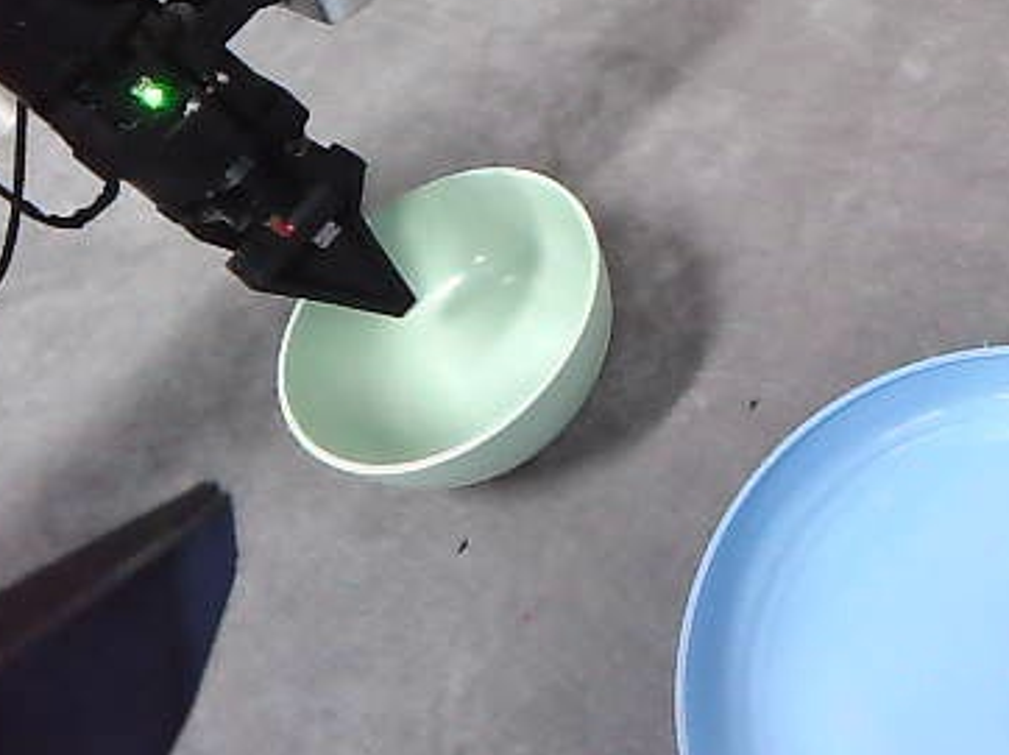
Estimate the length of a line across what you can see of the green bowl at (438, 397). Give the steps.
Real span ≈ 13.7 cm
Edges: (341, 468), (575, 199)
Span in pixels = √((575 − 341)² + (468 − 199)²) = 357 px
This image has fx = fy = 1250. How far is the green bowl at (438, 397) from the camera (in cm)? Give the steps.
Depth = focal length × real span ÷ span in pixels = 1250 × 13.7 ÷ 357 = 48.0 cm
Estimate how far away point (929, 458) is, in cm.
41.6
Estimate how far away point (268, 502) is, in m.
0.520
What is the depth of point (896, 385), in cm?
42.1
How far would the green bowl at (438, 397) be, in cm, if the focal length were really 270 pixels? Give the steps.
Depth = focal length × real span ÷ span in pixels = 270 × 13.7 ÷ 357 = 10.4 cm
